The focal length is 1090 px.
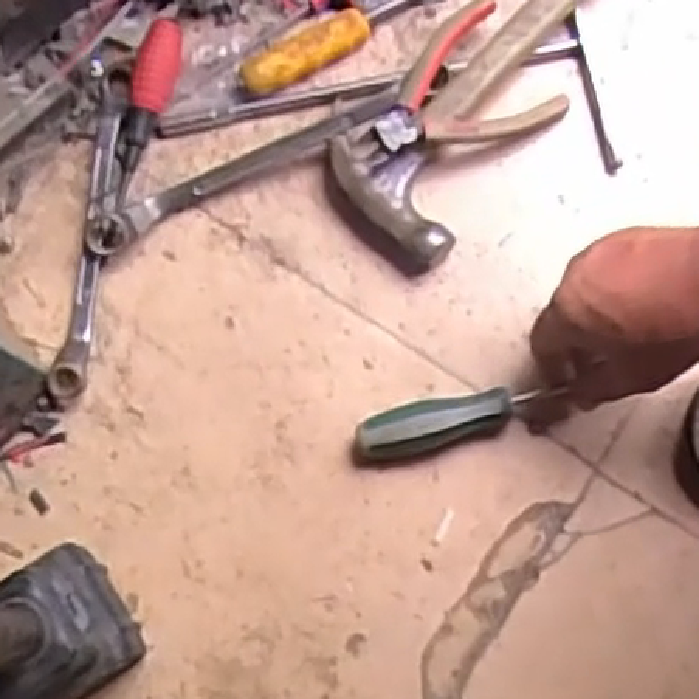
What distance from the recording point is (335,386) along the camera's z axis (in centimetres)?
69.0

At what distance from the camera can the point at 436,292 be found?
2.308 ft

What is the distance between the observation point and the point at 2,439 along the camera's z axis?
27.35 inches

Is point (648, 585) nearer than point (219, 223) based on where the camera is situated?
Yes

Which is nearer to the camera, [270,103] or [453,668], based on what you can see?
[453,668]

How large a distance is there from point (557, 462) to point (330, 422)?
143 millimetres

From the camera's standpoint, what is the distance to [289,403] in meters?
0.69

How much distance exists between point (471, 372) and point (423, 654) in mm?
173

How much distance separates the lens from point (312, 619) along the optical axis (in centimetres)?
65.5

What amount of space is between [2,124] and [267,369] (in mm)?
243

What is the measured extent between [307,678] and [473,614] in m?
0.10

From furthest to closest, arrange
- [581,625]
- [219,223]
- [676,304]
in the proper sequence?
[219,223], [581,625], [676,304]

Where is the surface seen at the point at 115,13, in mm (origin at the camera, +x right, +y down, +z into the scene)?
(-159, -230, 748)

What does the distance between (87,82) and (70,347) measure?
0.620 ft

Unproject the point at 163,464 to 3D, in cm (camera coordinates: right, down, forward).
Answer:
(-11.5, 7.1, 68.9)

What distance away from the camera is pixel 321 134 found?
2.336ft

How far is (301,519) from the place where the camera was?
669mm

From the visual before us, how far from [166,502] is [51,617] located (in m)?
0.12

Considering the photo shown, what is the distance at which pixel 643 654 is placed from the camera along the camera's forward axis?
0.64 metres

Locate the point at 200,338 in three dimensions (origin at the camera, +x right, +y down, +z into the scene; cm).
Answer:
(-9.4, -0.7, 70.3)

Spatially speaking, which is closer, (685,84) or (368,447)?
(368,447)

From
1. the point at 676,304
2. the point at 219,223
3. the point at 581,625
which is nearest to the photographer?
the point at 676,304

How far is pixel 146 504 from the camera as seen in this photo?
682mm
